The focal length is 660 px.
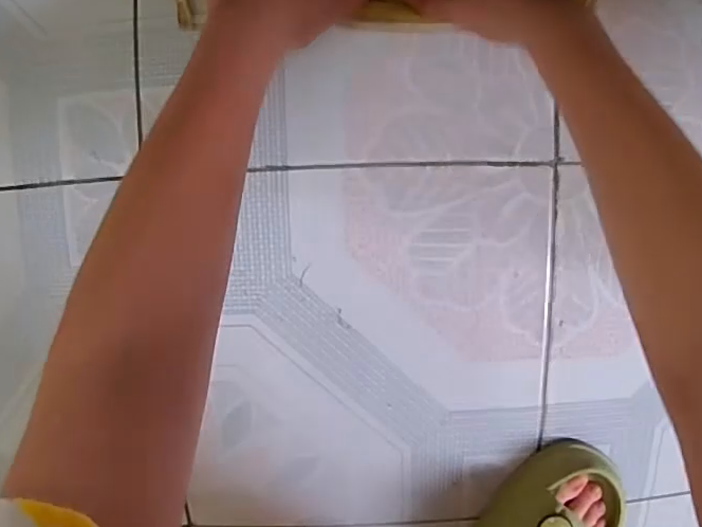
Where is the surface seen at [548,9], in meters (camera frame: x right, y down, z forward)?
(0.105, -0.139, 0.324)

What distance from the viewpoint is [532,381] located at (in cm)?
49.9

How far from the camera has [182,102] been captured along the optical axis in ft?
1.015

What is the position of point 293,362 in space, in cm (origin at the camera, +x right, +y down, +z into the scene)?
(-4.4, 7.4, 48.8)

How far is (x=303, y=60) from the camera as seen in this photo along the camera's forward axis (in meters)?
0.438

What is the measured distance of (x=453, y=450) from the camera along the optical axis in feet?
1.684

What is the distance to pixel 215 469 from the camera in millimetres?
514

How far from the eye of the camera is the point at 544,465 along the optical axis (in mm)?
501

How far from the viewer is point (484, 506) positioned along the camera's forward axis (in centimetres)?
52.7

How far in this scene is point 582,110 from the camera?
297mm

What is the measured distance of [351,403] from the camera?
1.634 ft
